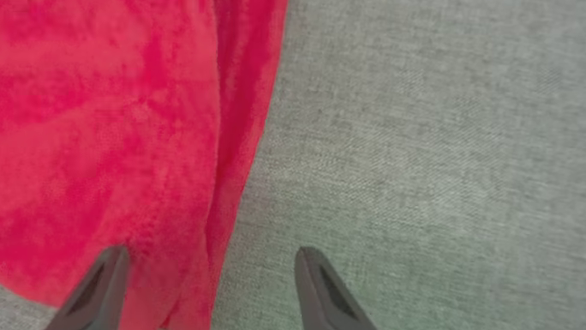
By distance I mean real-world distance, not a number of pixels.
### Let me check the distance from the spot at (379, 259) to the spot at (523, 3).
9.2cm.

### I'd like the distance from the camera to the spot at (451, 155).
13.7cm.

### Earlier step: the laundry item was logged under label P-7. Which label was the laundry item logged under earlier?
Label P-7.

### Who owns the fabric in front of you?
I can't tell from the photo.

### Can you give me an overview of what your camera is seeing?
A bright pinkish-red piece of soft-looking fabric covers the left side of the view, lying in layers on a grey-green woven surface. The right side of that surface is bare. The two dark tips of my gripper show at the bottom edge.

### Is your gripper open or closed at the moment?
My gripper is open, with its two fingers apart.

